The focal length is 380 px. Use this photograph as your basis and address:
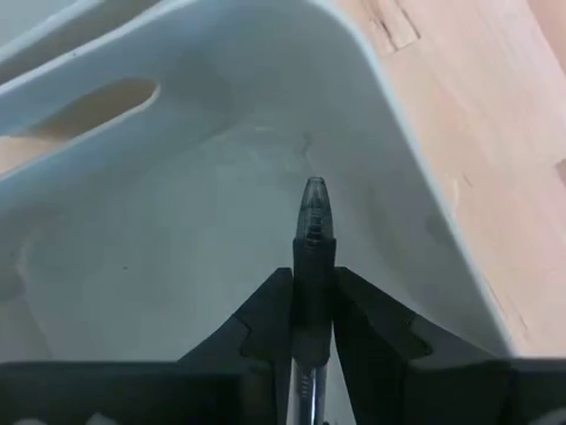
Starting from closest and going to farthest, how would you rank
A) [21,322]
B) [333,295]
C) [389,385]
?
1. [389,385]
2. [333,295]
3. [21,322]

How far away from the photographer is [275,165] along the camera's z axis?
150 mm

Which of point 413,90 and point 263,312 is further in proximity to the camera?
point 413,90

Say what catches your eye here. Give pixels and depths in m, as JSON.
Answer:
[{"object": "black pen", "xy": [311, 266], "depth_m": 0.097}]

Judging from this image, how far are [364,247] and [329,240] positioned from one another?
2.27 inches

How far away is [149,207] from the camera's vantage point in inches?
5.83

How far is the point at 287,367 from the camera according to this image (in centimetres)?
7.9

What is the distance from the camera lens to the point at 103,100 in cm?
14.6

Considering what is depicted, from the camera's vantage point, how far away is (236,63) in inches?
3.90

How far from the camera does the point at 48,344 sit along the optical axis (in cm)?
14.9

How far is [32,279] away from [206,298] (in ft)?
0.226

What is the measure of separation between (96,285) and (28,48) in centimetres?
10.3

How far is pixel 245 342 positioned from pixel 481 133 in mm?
138

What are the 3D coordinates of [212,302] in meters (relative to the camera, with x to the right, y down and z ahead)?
(-0.028, 0.036, 0.151)

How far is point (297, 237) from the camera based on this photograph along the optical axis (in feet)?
0.327

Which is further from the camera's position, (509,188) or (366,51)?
(509,188)

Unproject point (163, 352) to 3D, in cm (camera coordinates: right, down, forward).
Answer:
(-4.8, 5.6, 15.1)

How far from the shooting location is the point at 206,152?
5.84 inches
